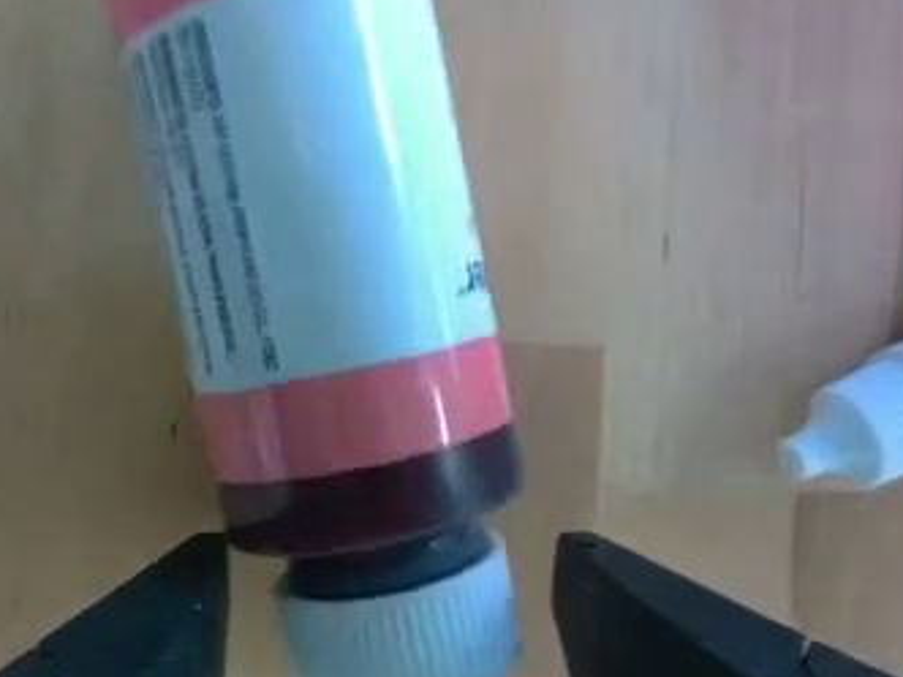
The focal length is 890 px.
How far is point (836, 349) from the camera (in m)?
0.126
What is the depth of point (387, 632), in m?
0.091
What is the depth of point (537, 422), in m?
0.122
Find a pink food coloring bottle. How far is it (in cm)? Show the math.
Position in the image: (311, 232)
Edge pixels: (203, 424), (502, 364)
Apparent span = sqrt((502 - 203)**2 + (424 - 364)**2) = 305 px
True span ~ 3.1 cm
Distance = focal length * true span / apparent span = 890 * 3.1 / 305 = 9.0 cm
